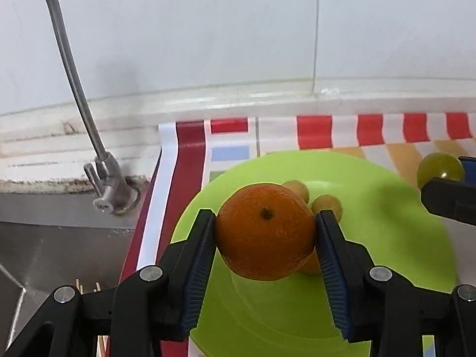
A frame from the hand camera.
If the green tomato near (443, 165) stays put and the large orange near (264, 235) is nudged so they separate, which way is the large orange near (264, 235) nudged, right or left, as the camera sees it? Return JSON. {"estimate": "left"}
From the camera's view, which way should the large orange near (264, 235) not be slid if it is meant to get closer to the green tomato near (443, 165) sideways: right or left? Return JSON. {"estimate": "left"}
